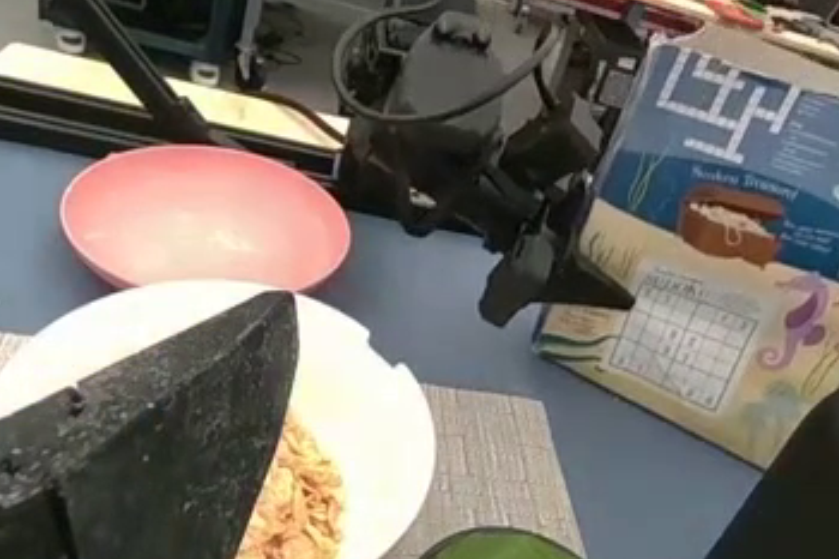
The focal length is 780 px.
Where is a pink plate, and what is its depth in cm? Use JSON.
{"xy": [176, 209], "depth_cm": 56.5}
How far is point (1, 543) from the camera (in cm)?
5.3
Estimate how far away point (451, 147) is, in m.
0.446
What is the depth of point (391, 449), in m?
0.368
